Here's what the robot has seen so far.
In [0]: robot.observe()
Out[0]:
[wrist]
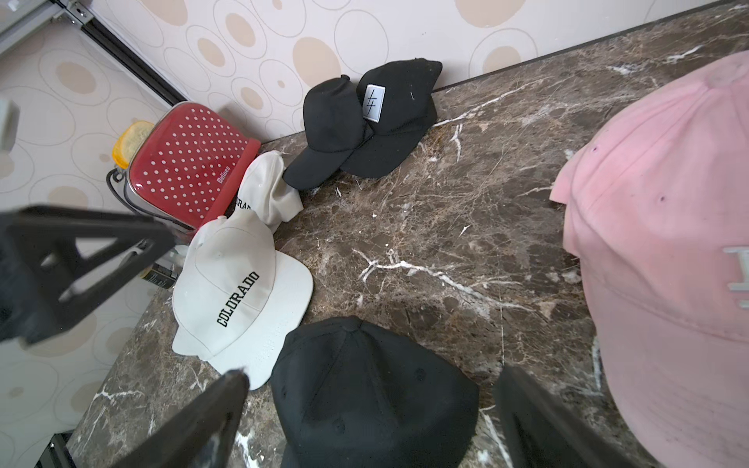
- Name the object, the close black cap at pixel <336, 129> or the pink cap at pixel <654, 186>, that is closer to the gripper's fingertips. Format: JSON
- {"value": "pink cap"}
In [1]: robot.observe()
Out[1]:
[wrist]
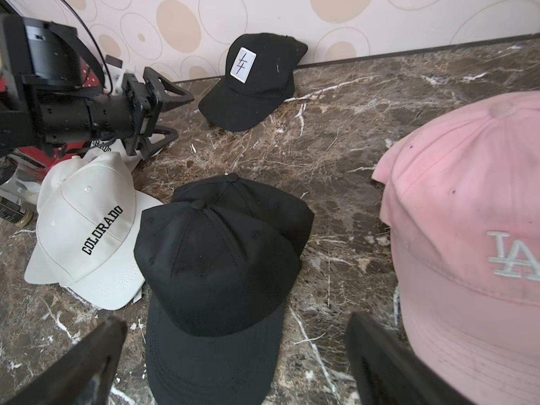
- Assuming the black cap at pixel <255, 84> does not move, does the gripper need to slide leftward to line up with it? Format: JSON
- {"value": false}
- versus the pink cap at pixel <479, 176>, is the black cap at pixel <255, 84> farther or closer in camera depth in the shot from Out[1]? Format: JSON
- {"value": "farther"}
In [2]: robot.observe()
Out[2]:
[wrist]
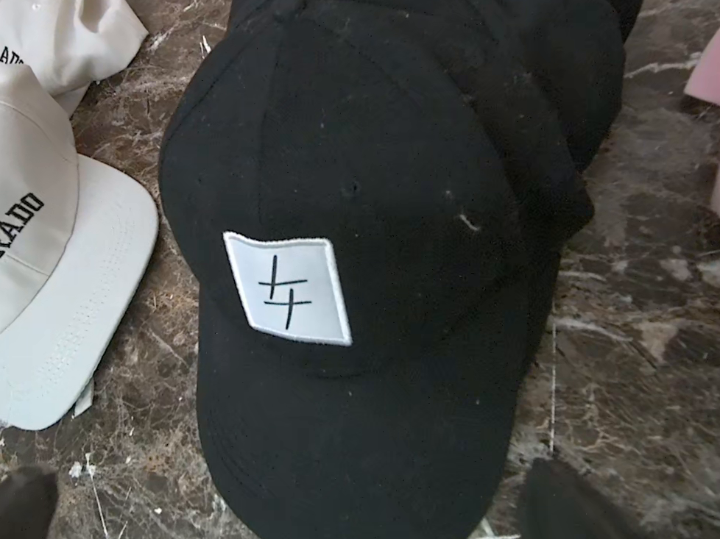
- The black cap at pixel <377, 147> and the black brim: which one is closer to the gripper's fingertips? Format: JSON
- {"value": "black cap"}
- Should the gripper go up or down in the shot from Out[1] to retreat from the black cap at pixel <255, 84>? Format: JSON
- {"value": "down"}
